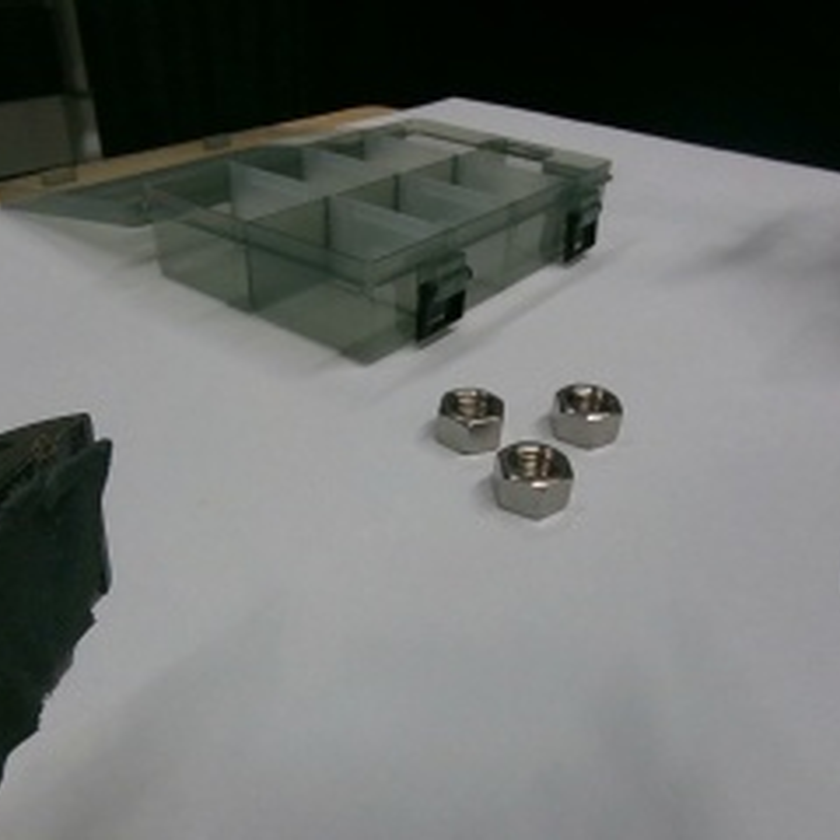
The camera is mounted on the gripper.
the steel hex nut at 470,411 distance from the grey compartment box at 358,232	11 centimetres
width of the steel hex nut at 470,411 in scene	2 centimetres
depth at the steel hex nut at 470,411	25 centimetres
